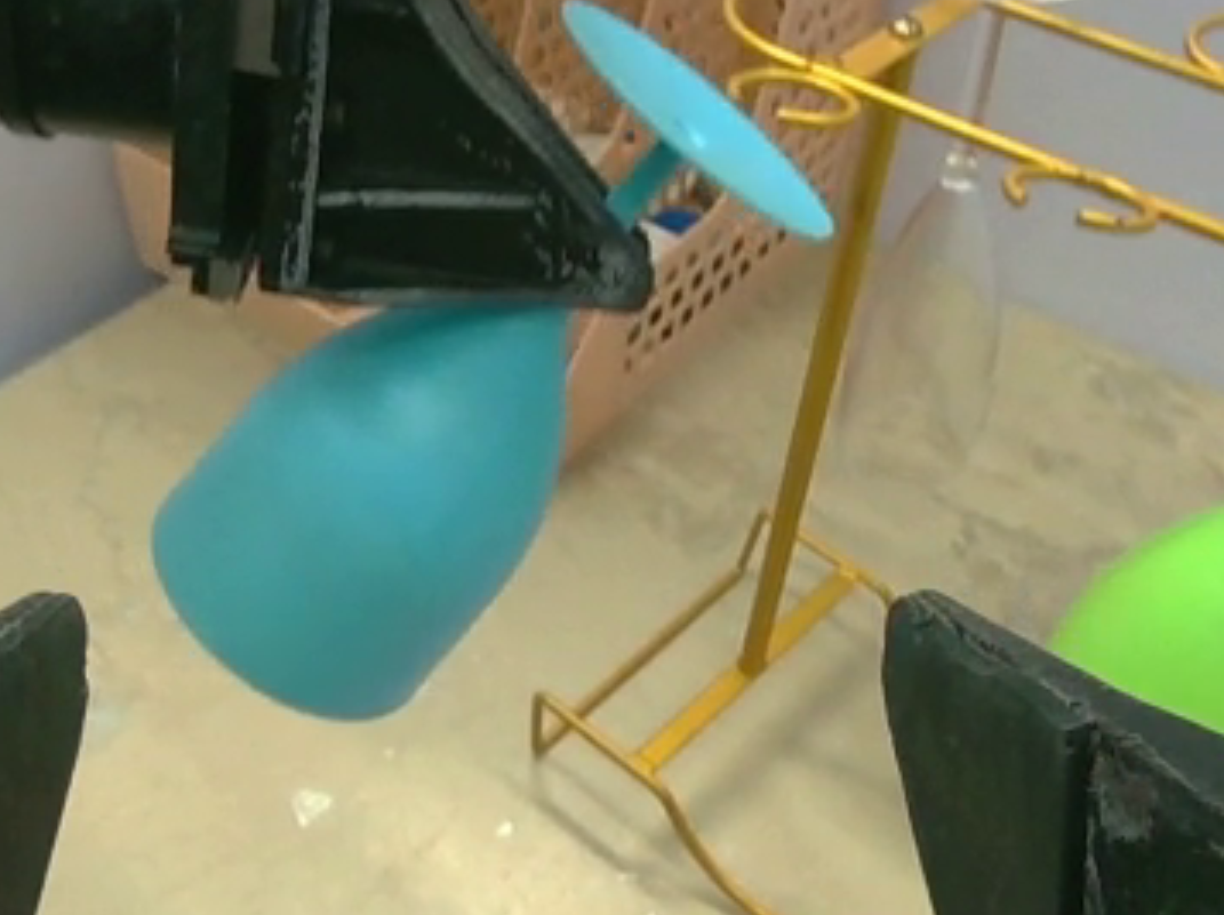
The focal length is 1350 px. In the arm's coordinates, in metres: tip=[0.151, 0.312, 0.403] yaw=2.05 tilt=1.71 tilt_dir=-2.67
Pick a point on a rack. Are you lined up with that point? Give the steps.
Rack: pixel (862, 90)
Going straight down, the gripper lands: below the picture
Gap right in the picture ≈ 0.097 m
Gap up in the picture ≈ 0.226 m
Picture right, in the arm's axes = (cos(yaw), sin(yaw)) = (cos(2.05), sin(2.05)) = (-0.461, 0.887)
Picture up, in the arm's axes = (-sin(yaw), cos(yaw)) = (-0.887, -0.461)
Move = gap right * picture right + gap up * picture up = 0.097 * (-0.461, 0.887) + 0.226 * (-0.887, -0.461) = (-0.245, -0.018) m
New position = tip + move = (0.151, 0.312) + (-0.245, -0.018) = (-0.094, 0.294) m
Distance to move = sqrt((-0.245)^2 + (-0.018)^2) = 0.246 m
Lined up (within 0.02 m)? 0.246 >= 0.02, so no
